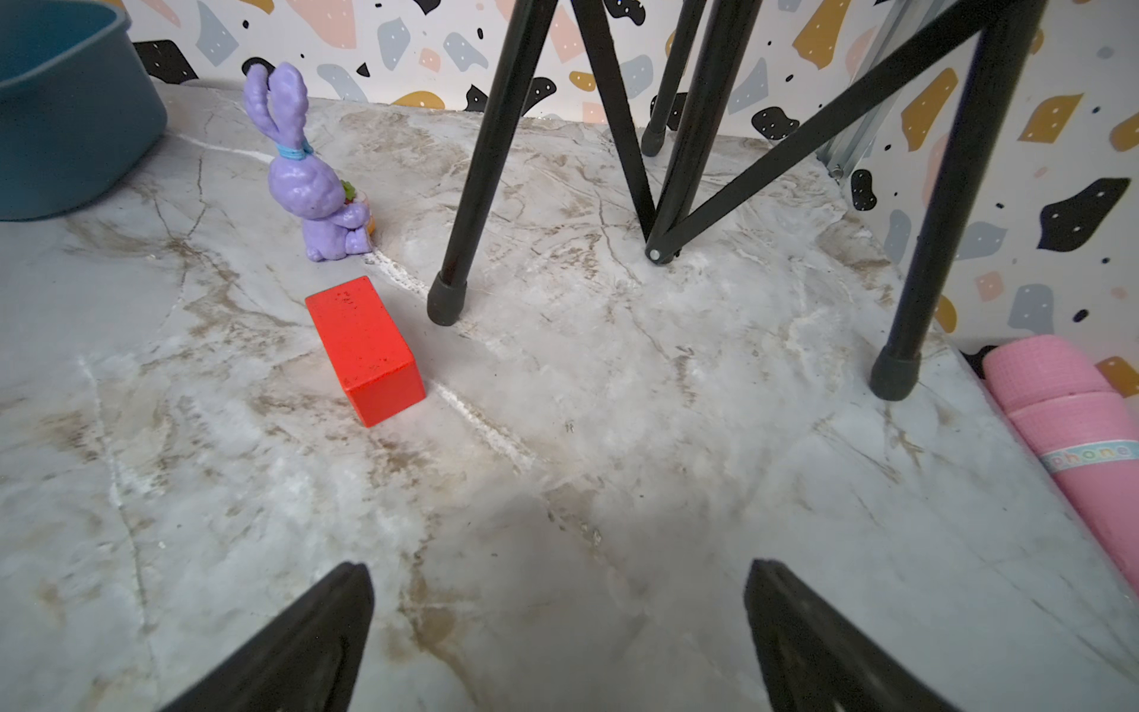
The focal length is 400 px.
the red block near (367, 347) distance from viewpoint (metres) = 0.164
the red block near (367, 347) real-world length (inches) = 2.4
